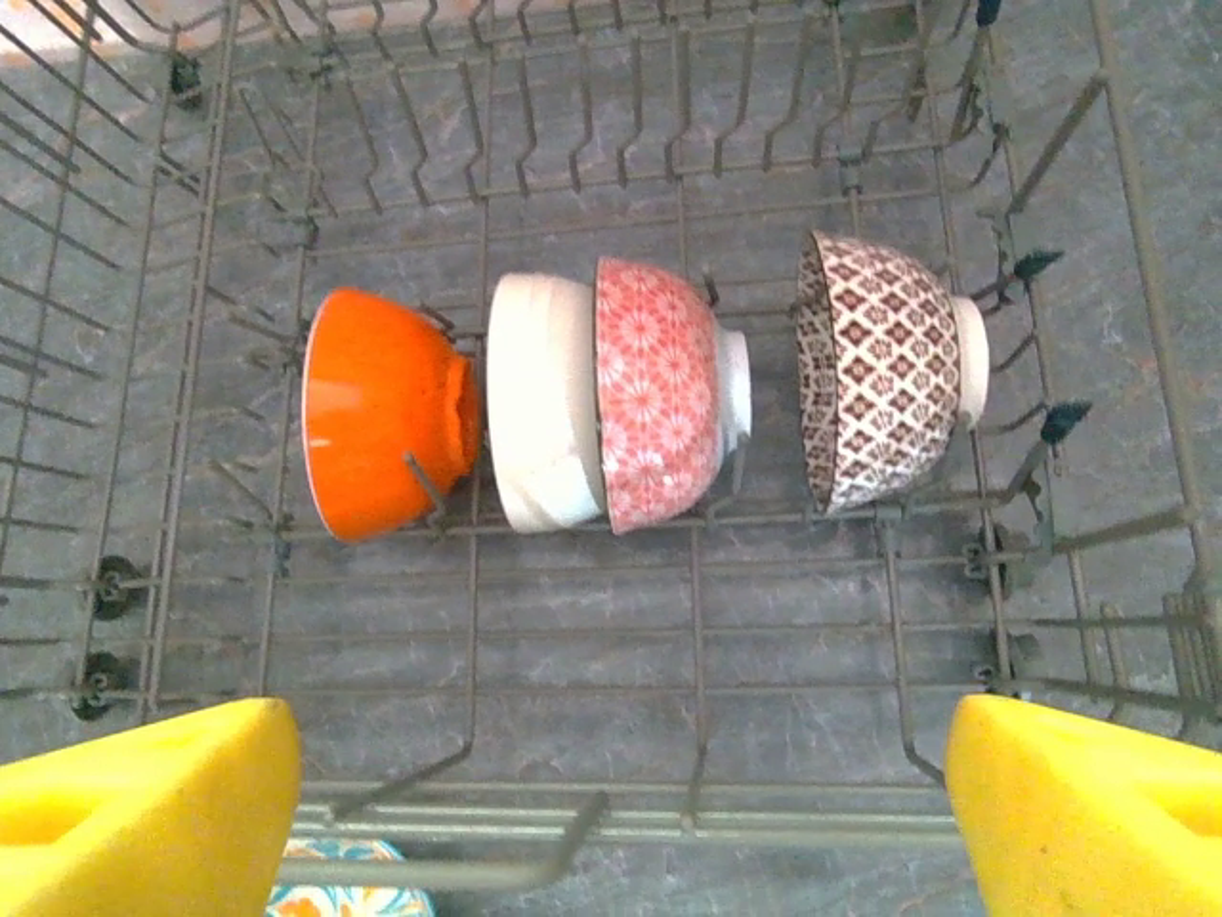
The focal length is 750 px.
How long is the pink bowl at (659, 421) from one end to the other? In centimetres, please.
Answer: approximately 10.0cm
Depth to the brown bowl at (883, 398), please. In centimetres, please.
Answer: approximately 25.8cm
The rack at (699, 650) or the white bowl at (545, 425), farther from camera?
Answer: the rack
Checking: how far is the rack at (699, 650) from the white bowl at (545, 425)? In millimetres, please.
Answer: approximately 155mm
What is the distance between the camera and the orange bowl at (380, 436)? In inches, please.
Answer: approximately 12.0in
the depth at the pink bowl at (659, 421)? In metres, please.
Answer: approximately 0.269m
